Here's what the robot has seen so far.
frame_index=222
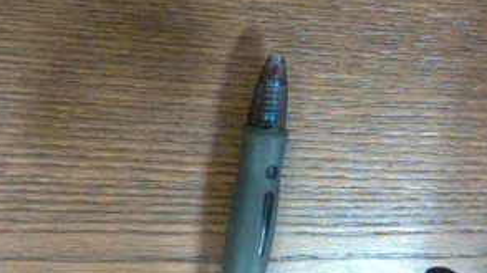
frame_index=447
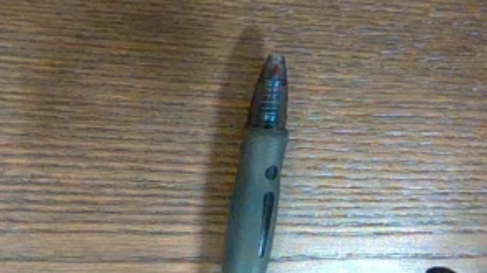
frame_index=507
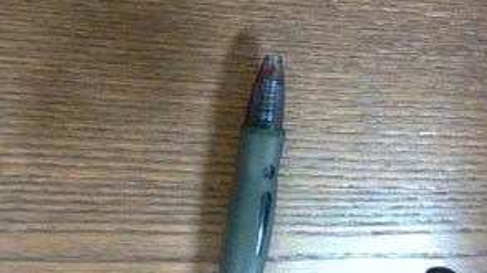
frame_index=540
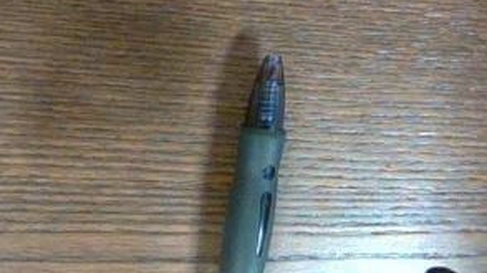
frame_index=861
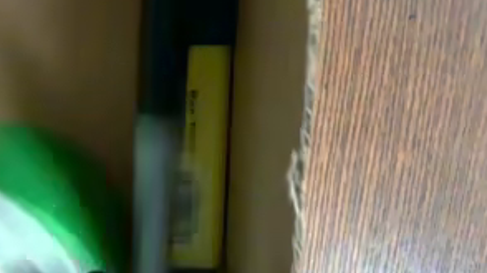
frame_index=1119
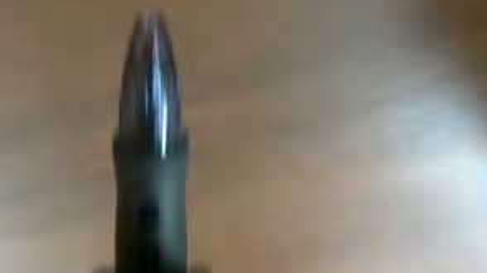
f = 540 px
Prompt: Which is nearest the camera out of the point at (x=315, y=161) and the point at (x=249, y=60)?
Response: The point at (x=315, y=161) and the point at (x=249, y=60) differ in depth, and the closer of them is the point at (x=249, y=60).

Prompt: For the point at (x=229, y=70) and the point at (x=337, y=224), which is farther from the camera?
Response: Comparing the point at (x=337, y=224) and the point at (x=229, y=70), the more distant object is the point at (x=337, y=224).

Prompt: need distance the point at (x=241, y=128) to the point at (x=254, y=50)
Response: In the real scene, the point at (x=241, y=128) and the point at (x=254, y=50) are separated by 28 mm, point to point.

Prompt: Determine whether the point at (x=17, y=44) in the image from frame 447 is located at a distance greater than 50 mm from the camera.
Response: Yes.

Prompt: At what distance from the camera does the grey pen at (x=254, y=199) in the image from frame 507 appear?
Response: The camera is separated from the grey pen at (x=254, y=199) in the image from frame 507 by 129 mm.

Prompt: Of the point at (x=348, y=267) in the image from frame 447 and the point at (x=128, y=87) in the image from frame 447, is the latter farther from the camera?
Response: No.

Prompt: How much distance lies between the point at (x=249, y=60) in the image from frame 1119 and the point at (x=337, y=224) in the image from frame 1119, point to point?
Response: Between the point at (x=249, y=60) in the image from frame 1119 and the point at (x=337, y=224) in the image from frame 1119, the distance is 79 mm.

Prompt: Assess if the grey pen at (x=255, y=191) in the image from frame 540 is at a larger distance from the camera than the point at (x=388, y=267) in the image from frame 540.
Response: No.

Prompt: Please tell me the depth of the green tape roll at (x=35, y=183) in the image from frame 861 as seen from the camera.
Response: The camera sees the green tape roll at (x=35, y=183) in the image from frame 861 at a depth of 141 mm.

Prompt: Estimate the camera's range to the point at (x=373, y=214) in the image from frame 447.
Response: The point at (x=373, y=214) in the image from frame 447 sits 150 mm from the camera.

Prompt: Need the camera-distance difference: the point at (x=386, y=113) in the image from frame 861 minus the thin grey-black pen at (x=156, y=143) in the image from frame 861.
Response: Along the optical axis, the point at (x=386, y=113) in the image from frame 861 lies beyond the thin grey-black pen at (x=156, y=143) in the image from frame 861 by 28 mm.

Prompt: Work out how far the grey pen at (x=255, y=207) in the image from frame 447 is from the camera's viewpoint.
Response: The distance from the camera to the grey pen at (x=255, y=207) in the image from frame 447 is 129 mm.

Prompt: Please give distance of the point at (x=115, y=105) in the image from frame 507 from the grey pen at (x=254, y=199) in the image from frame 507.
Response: A straight line from the point at (x=115, y=105) in the image from frame 507 to the grey pen at (x=254, y=199) in the image from frame 507 would be 40 mm long.

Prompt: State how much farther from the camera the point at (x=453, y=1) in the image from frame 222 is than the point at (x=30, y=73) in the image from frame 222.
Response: The offset in depth of the point at (x=453, y=1) in the image from frame 222 relative to the point at (x=30, y=73) in the image from frame 222 is 23 mm.

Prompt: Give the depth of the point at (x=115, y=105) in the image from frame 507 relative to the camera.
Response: Measured from the camera, the point at (x=115, y=105) in the image from frame 507 is 125 mm away.

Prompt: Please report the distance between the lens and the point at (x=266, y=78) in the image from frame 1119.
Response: The photo places the point at (x=266, y=78) in the image from frame 1119 at a depth of 172 mm.

